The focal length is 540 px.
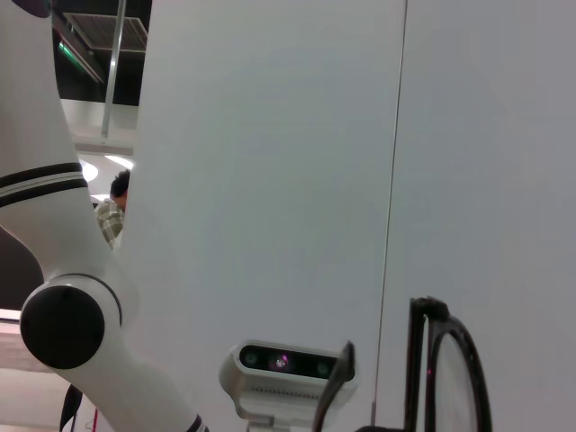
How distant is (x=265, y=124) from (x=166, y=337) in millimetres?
322

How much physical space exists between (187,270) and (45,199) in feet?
1.21

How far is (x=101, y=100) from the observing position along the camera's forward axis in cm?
426.4

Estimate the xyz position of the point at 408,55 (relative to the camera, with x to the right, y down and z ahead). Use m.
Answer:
(0.154, -0.220, 0.743)

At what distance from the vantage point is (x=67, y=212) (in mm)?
402

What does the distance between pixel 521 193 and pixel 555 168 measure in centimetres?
5.2

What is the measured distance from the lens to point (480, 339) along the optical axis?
26.61 inches

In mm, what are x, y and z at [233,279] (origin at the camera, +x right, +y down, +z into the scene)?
(-82, 84, 737)

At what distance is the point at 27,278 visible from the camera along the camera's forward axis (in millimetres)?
4356

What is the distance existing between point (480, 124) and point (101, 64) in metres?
4.12

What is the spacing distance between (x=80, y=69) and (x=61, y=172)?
14.302ft

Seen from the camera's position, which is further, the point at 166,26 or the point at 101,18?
the point at 101,18

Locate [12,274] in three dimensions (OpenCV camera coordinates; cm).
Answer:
(-224.6, 45.6, 438.3)

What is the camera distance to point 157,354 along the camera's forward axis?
2.400 feet

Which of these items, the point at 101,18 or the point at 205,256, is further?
the point at 101,18

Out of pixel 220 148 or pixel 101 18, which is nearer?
pixel 220 148

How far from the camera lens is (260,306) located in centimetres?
72.3

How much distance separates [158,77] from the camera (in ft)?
2.67

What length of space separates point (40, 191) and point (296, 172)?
0.40 meters

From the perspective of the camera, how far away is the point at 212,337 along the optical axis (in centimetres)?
72.6

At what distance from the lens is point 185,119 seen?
0.79 m
